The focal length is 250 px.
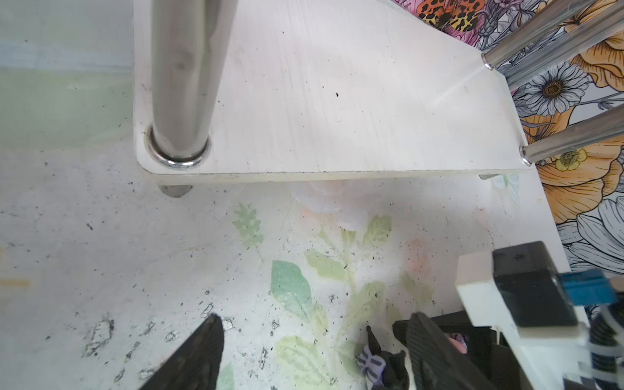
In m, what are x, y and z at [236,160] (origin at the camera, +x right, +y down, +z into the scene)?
(-0.045, -0.019, 0.151)

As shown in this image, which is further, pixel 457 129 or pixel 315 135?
pixel 457 129

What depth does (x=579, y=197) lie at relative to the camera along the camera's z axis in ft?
1.847

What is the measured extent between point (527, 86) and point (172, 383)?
92.2 centimetres

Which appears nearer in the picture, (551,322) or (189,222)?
(551,322)

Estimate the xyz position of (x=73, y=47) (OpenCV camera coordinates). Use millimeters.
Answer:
(-172, -100, 183)

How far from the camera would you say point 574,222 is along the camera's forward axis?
56.8cm

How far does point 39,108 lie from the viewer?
165 mm

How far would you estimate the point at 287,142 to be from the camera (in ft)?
0.562

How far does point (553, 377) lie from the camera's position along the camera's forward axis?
13.9cm

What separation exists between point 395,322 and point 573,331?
5.49 inches

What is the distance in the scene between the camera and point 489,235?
0.387m

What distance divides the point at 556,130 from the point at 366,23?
25.50 inches

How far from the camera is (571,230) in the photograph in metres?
0.570

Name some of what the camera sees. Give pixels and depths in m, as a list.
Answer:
- shelf (337, 85): 0.212 m

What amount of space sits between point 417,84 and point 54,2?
323mm

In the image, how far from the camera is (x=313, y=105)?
19.2 cm

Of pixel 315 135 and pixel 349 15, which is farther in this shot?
pixel 349 15
